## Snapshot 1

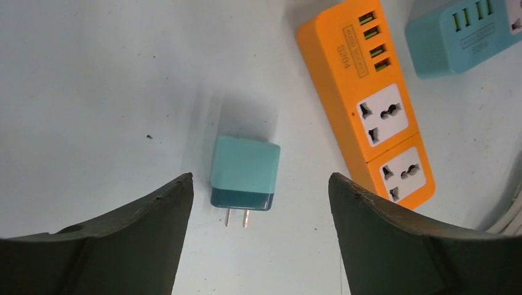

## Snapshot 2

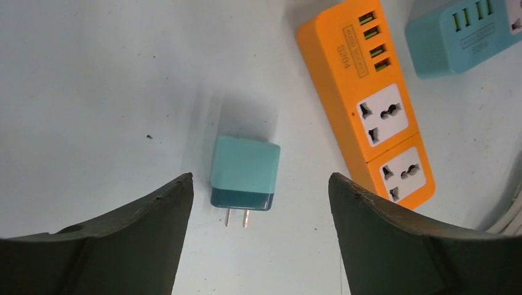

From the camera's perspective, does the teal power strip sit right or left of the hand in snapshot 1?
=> Right.
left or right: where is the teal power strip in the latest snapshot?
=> Right.
